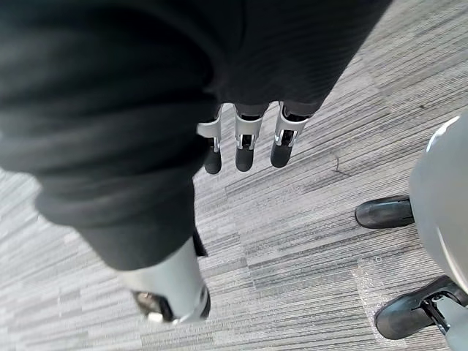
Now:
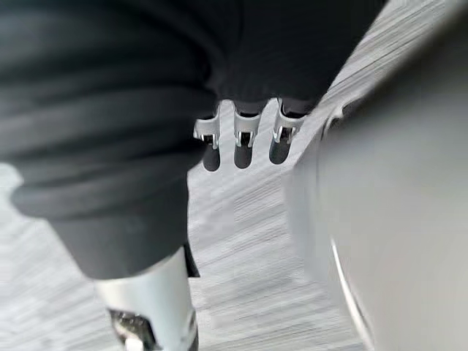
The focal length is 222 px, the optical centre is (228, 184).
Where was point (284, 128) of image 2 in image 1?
on the gripper
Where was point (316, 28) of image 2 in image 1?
on the gripper
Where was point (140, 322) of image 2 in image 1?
on the gripper
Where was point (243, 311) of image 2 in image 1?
out of view
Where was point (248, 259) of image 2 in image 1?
hidden
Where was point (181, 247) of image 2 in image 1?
on the gripper
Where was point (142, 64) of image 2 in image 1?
on the gripper
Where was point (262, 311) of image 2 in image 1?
out of view
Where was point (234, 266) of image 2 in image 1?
hidden
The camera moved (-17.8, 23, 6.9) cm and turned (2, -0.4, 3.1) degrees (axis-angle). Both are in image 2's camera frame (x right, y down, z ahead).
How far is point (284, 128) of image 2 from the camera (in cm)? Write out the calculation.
In image 1: it moves with the camera, so can't triangulate
Depth ≈ 15.4 cm
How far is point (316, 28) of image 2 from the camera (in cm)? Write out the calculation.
In image 1: it moves with the camera, so can't triangulate
Depth ≈ 6.1 cm
